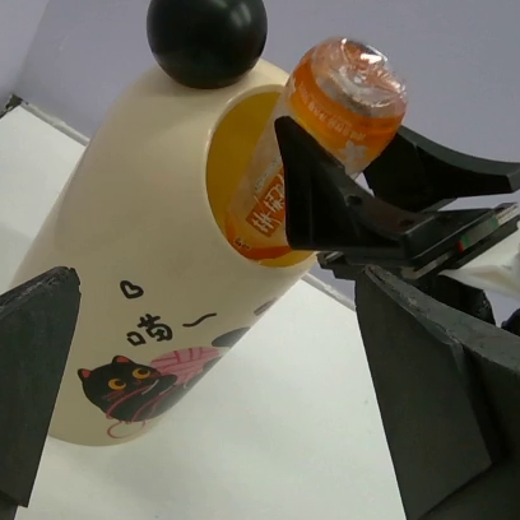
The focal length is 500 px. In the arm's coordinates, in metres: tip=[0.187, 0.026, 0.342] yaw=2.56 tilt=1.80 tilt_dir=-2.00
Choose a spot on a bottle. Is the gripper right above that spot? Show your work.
Bottle: at (344, 93)
Spot straight below the gripper: below the picture
Gap right in the picture ≈ 0.050 m
Gap up in the picture ≈ 0.137 m
Picture right, in the arm's axes = (cos(yaw), sin(yaw)) = (cos(2.56), sin(2.56)) = (-0.836, 0.549)
Picture up, in the arm's axes = (-sin(yaw), cos(yaw)) = (-0.549, -0.836)
Move = gap right × picture right + gap up × picture up = 0.050 × (-0.836, 0.549) + 0.137 × (-0.549, -0.836) = (-0.117, -0.087) m
Target = tip + move = (0.187, 0.026) + (-0.117, -0.087) = (0.070, -0.061) m
Length of the move = √((-0.117)² + (-0.087)²) = 0.146 m
Lined up (within 0.02 m)? 0.146 ≥ 0.02, so no
